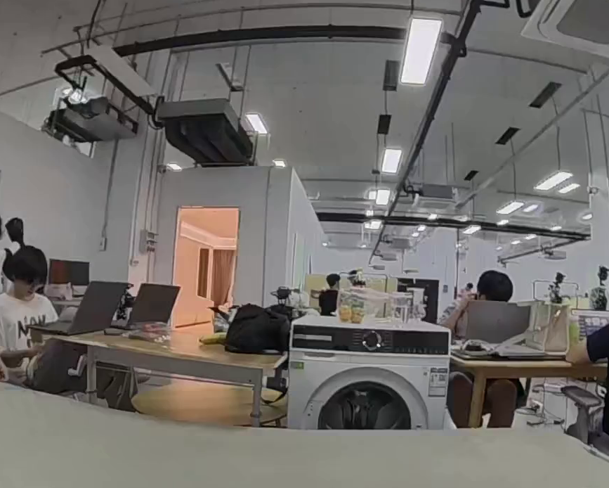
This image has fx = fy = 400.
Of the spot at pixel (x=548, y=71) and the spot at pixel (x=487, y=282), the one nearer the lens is the spot at pixel (x=487, y=282).
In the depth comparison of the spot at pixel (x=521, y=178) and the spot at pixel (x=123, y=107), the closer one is the spot at pixel (x=123, y=107).
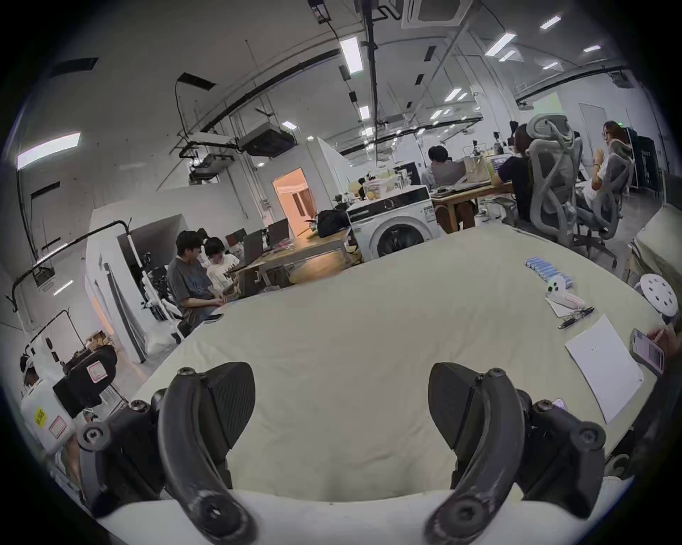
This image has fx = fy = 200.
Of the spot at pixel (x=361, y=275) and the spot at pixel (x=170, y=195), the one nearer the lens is the spot at pixel (x=361, y=275).
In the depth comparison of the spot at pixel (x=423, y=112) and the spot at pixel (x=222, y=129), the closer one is the spot at pixel (x=222, y=129).
